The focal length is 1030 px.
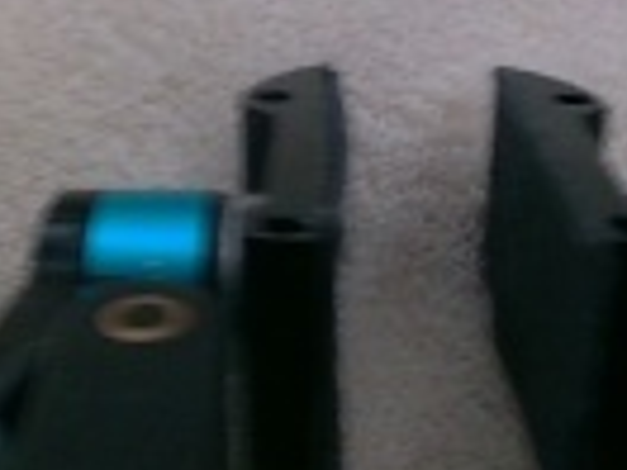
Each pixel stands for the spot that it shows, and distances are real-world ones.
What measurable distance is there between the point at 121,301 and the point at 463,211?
0.144 ft

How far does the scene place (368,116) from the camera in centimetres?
11.3

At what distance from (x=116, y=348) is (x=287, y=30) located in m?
0.06

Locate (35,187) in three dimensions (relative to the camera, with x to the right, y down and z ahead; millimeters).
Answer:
(-30, -5, 112)

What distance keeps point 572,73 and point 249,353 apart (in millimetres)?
61

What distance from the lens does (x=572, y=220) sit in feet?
0.25

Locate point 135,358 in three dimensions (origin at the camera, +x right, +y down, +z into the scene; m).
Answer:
(-0.011, 0.008, 0.067)

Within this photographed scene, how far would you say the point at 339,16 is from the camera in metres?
0.12

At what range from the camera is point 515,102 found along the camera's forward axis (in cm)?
9.2

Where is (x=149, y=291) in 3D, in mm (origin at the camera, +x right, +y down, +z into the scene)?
(-11, 4, 73)

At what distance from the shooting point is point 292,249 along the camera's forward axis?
0.07 meters

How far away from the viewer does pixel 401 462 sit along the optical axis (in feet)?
0.34

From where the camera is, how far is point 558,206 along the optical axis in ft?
0.26

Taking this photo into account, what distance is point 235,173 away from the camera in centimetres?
10.0

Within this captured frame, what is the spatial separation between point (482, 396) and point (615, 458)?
0.02 meters

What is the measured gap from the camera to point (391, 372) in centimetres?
9.6

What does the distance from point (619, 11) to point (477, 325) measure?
2.02 inches

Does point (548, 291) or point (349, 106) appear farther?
point (349, 106)
